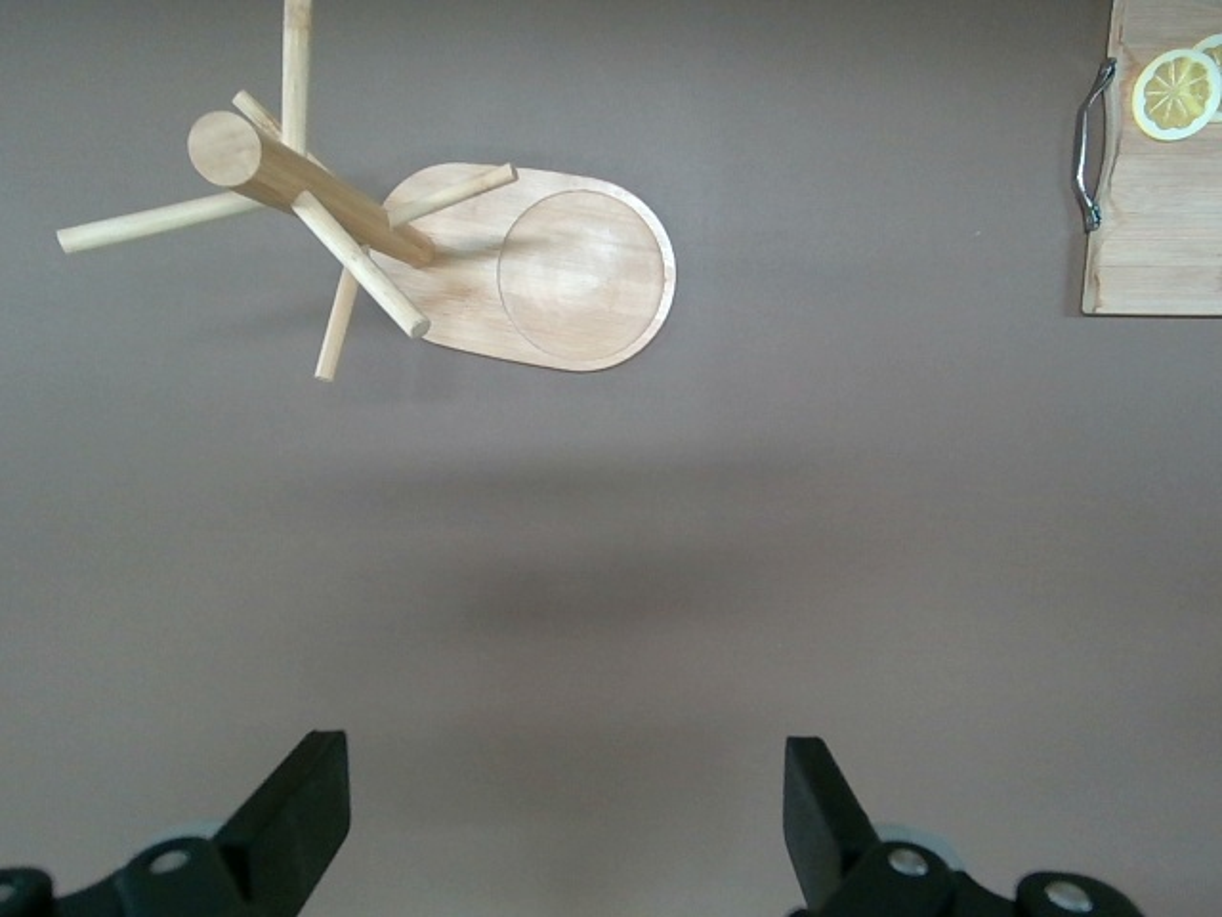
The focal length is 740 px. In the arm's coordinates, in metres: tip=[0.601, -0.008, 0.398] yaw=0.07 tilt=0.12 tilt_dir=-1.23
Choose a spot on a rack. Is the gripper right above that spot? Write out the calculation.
Rack: at (554, 268)
Spot straight below the gripper: (586, 443)
Gap right in the image ≈ -0.019 m
Gap up in the image ≈ 0.126 m
Image right, in the arm's axes = (cos(yaw), sin(yaw)) = (cos(0.07), sin(0.07)) = (0.998, 0.070)
Image up, in the arm's axes = (-sin(yaw), cos(yaw)) = (-0.070, 0.998)
Move = gap right * image right + gap up * image up = -0.019 * (0.998, 0.070) + 0.126 * (-0.070, 0.998) = (-0.028, 0.124) m
Target = tip + move = (0.601, -0.008) + (-0.028, 0.124) = (0.573, 0.116) m
Distance to move = sqrt((-0.028)^2 + 0.124^2) = 0.127 m
Lined up (within 0.02 m)? 0.127 >= 0.02, so no
